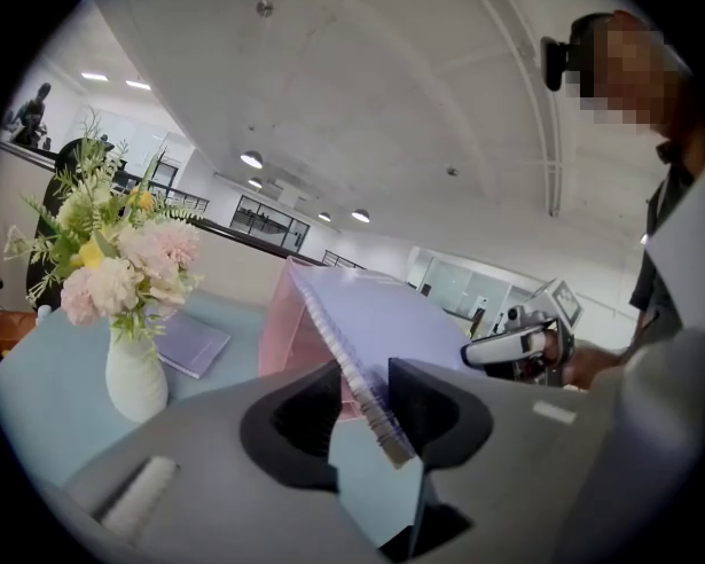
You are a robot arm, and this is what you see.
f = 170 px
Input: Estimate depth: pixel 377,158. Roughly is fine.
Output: I'd say 11 ft.
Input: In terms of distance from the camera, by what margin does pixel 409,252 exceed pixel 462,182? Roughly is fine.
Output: Roughly 7 ft farther from the camera.
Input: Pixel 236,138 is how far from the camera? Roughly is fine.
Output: Estimated at 11 ft.
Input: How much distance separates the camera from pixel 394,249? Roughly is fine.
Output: Its depth is about 17 ft.
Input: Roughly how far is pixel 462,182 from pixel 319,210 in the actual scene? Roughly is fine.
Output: 16 ft or so.
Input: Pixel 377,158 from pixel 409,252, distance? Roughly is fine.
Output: It's about 9 ft.
